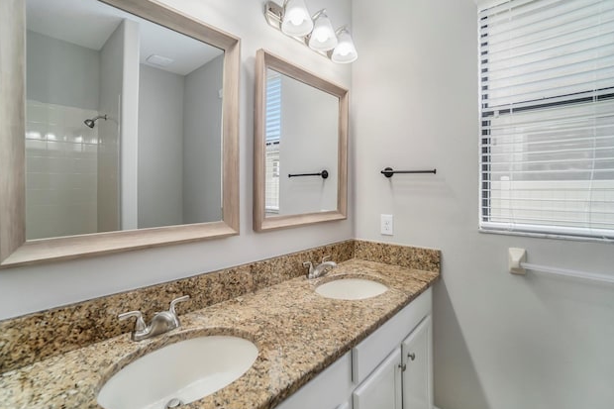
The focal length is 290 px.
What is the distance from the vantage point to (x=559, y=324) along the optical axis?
125 centimetres

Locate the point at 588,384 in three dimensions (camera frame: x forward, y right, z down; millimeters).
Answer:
(1195, 1148, 734)

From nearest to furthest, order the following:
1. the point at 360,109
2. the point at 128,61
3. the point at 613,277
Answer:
the point at 128,61, the point at 613,277, the point at 360,109

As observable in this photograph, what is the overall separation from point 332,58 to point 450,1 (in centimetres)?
65

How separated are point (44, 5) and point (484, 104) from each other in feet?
5.54

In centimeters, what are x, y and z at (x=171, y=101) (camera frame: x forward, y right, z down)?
(101, -48, -36)

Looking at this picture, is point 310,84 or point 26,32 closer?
point 26,32

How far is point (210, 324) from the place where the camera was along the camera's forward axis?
35.8 inches

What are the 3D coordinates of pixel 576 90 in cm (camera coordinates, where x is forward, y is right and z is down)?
(121, 112, -47)

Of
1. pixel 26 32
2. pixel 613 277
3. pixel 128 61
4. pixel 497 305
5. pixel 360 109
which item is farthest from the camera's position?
pixel 360 109

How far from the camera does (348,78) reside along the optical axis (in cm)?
178

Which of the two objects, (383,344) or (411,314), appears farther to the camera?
(411,314)

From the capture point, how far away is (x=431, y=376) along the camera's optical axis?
1489mm

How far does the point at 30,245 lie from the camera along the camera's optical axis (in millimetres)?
705

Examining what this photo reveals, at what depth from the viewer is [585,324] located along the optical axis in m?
1.19

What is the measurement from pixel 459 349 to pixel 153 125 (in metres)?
1.73

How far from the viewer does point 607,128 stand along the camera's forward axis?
3.78 feet

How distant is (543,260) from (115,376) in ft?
5.28

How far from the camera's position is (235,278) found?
1145 mm

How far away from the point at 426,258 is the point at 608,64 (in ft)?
3.55

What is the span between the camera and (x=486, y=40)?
1.40 metres

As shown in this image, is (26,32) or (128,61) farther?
(128,61)

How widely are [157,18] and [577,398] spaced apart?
7.08 ft
